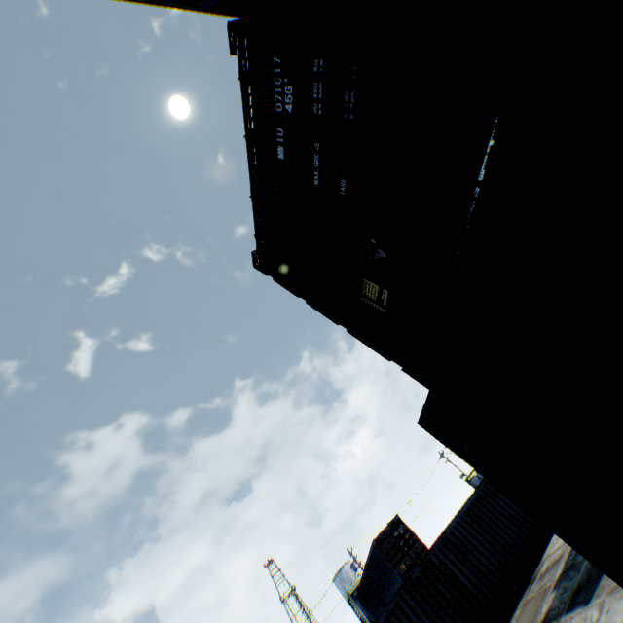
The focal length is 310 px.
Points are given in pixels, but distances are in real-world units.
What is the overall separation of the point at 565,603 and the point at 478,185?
11324mm

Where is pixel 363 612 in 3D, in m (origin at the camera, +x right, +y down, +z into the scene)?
(7.76, 44.91, 46.44)

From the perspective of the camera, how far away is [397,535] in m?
20.7

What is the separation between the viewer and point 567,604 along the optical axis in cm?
763

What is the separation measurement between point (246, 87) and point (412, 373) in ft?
10.9

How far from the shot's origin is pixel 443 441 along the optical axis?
93.6 inches

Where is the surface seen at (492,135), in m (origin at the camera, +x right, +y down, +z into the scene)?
(0.99, -0.96, 1.70)

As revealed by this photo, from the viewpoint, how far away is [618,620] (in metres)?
5.39

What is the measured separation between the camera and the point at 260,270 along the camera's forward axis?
14.3 feet

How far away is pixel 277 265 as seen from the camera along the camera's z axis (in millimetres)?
4070

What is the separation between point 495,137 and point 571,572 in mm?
12364

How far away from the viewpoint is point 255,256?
430 centimetres

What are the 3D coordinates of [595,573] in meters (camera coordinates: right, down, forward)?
(6.66, 6.16, 7.31)

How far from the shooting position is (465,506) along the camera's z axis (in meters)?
14.0

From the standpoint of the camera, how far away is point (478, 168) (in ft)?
5.93
